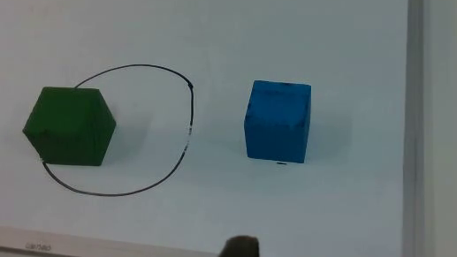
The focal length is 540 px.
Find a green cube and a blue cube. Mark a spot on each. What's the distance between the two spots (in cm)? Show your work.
Green cube: pixel (68, 128), depth ~ 44.2 cm
Blue cube: pixel (278, 121), depth ~ 43.5 cm
Gap in the image plane ~ 17.1 cm
Depth gap = 44.2 - 43.5 = 0.7 cm
Total distance = sqrt(gap in the image plane**2 + depth gap**2) = sqrt(17.1**2 + 0.7**2) = 17.1 cm
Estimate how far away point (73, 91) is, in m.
0.47
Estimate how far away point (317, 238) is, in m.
0.42
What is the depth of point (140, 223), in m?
0.44
